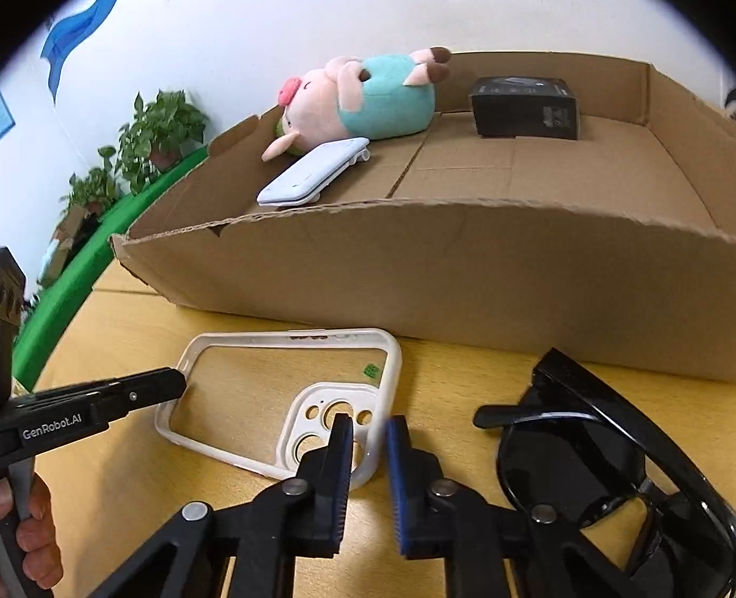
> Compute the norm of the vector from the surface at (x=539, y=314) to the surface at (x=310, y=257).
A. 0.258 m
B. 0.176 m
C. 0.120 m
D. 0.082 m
D.
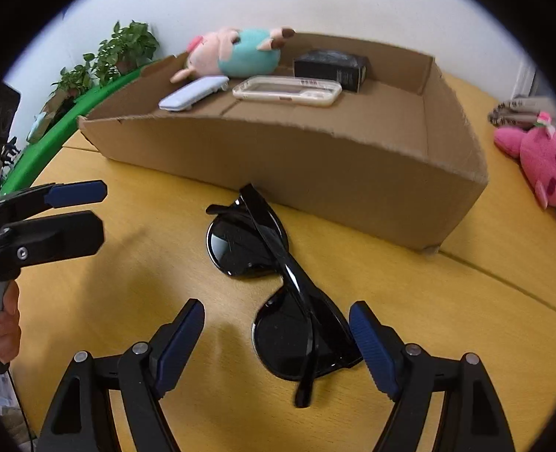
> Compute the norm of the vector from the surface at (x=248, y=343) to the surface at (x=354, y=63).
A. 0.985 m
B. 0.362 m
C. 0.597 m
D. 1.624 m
B.
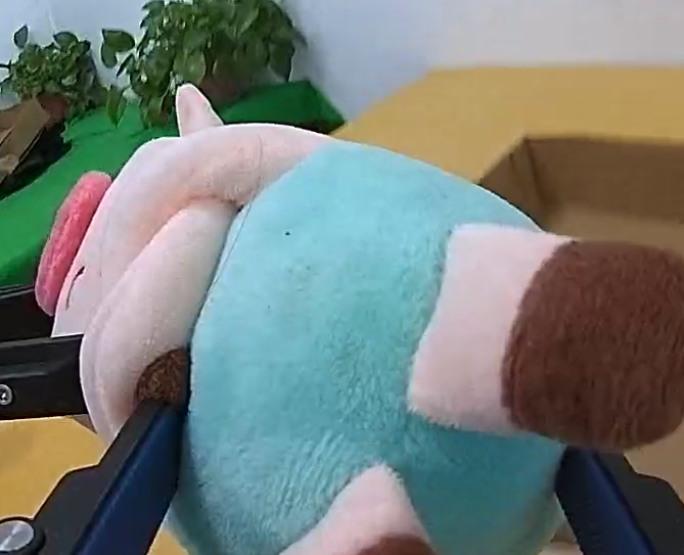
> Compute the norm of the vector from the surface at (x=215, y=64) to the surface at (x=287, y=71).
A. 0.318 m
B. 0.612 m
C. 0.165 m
C.
